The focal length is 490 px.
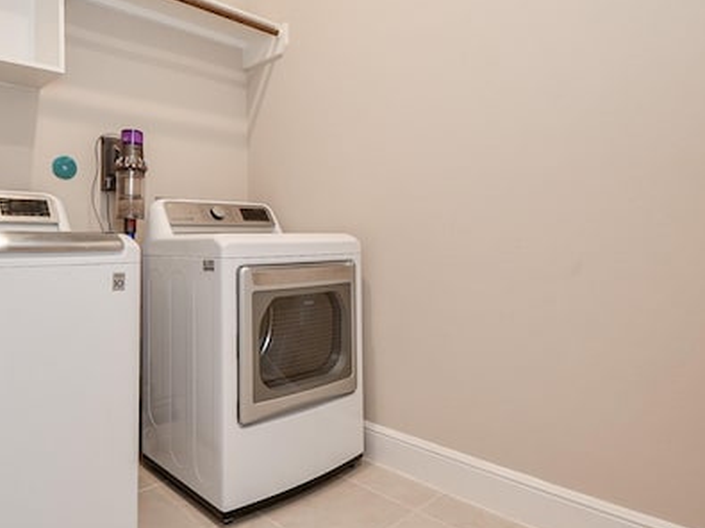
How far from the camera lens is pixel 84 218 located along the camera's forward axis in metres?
1.83

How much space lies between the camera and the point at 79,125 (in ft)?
5.88

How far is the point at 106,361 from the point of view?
1.17 metres

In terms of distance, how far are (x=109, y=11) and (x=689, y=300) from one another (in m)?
2.17

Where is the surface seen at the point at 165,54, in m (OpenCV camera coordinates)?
(-0.83, -0.92, 2.04)

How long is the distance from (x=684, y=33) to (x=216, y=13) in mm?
1592

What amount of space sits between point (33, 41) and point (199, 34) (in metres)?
0.74

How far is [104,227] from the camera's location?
6.21 ft

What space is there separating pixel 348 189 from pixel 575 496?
4.06ft

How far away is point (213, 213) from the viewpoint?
194 centimetres

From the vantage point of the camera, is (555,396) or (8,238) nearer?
(8,238)

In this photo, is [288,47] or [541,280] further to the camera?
[288,47]

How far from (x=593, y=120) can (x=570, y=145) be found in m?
0.08

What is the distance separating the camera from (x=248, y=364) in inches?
57.1

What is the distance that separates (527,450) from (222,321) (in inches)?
38.8

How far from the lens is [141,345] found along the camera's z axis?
1784 millimetres

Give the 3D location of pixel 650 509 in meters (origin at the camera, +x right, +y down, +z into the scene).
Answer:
(0.74, 0.61, 1.39)

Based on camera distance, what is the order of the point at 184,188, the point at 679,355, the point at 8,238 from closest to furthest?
the point at 8,238
the point at 679,355
the point at 184,188

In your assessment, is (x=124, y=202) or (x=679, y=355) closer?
(x=679, y=355)

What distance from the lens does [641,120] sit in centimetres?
134

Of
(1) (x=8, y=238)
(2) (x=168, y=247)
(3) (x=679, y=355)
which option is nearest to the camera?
(1) (x=8, y=238)

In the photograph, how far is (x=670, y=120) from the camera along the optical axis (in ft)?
4.27

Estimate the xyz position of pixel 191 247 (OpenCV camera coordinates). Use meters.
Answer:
(-0.51, -0.06, 1.51)
